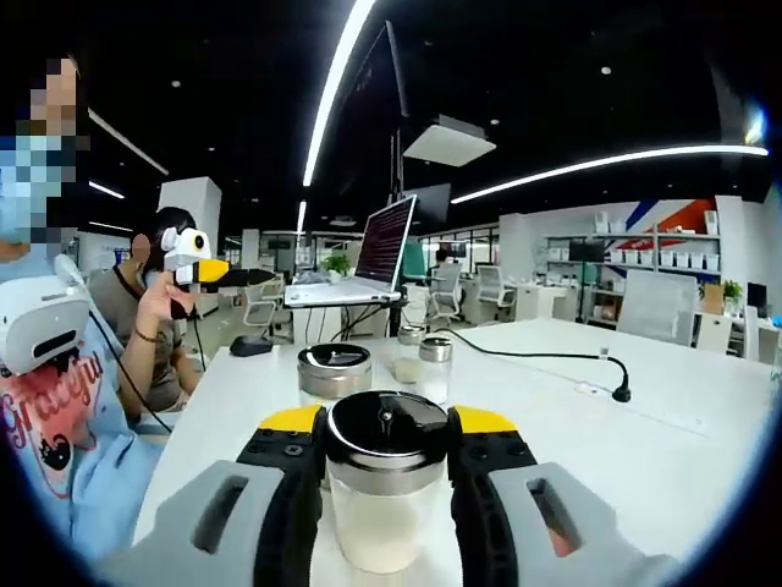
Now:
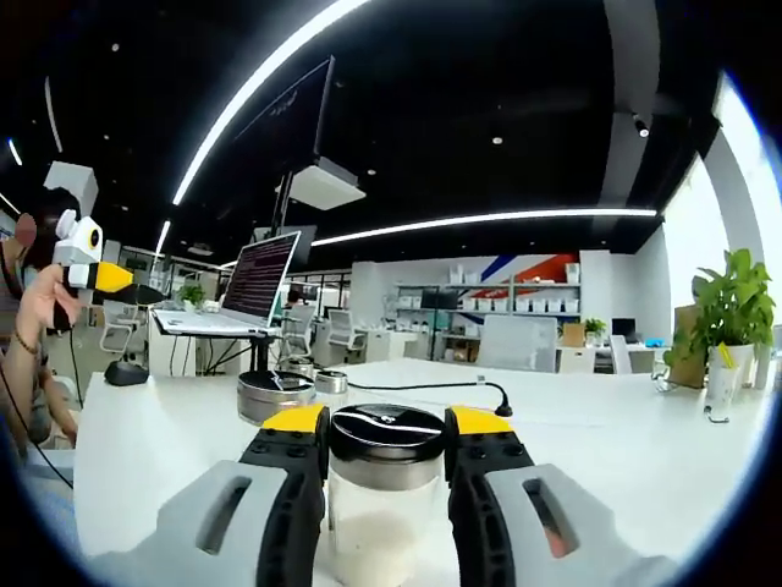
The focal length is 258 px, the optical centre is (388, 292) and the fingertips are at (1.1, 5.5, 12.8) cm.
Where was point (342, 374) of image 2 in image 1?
[447, 342]
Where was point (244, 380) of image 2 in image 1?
[312, 355]
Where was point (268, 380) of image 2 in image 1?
[329, 355]
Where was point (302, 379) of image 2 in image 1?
[359, 353]
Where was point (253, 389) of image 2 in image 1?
[308, 365]
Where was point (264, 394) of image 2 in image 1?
[316, 369]
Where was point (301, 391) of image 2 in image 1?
[351, 367]
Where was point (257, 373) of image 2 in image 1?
[324, 347]
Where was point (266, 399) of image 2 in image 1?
[318, 374]
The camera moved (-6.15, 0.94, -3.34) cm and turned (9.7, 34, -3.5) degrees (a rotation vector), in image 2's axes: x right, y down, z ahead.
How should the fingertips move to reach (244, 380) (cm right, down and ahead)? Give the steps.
Match in image 1: (312, 355)
Lens distortion: large, but it mostly cancels out here
With the camera's turn undone = (312, 355) rotated by (-9.7, -34, 3.5) degrees = (47, 440)
Shift in x = 47 - 244 = -197 px
Pixels from centre = 47 - 388 = -341 px
Depth = (focal length * move right - pixels from centre * move ahead) / shift = (258 * (-6.15) - (-341) * (-3.34)) / (-197) = (-1586.7 - 1138.94) / (-197) = -2725.64 / (-197) = 13.8 cm
Right of the camera ≈ -9.0 cm
Down from the camera ≈ 5.6 cm
From the fingertips = (right, down, depth) - fingertips = (-9.0, 5.6, 13.8) - (1.1, 5.5, 12.8) = (-10.1, 0.1, 1.0) cm
Would the fingertips close on that exact spot? no
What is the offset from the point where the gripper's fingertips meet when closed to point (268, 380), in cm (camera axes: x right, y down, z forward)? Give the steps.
Match in image 1: (329, 355)
Lens distortion: large, but it mostly cancels out here
With the camera's turn undone = (329, 355) rotated by (-9.7, -34, 3.5) degrees = (88, 435)
Shift in x = 88 - 268 = -180 px
Pixels from centre = 88 - 388 = -300 px
Depth = (focal length * move right - pixels from centre * move ahead) / shift = (258 * (-6.15) - (-300) * (-3.34)) / (-180) = (-1586.7 - 1002) / (-180) = -2588.7 / (-180) = 14.4 cm
Right of the camera ≈ -7.6 cm
Down from the camera ≈ 5.6 cm
From the fingertips = (right, down, depth) - fingertips = (-7.6, 5.6, 14.4) - (1.1, 5.5, 12.8) = (-8.7, 0.1, 1.6) cm
Would the fingertips close on that exact spot? no
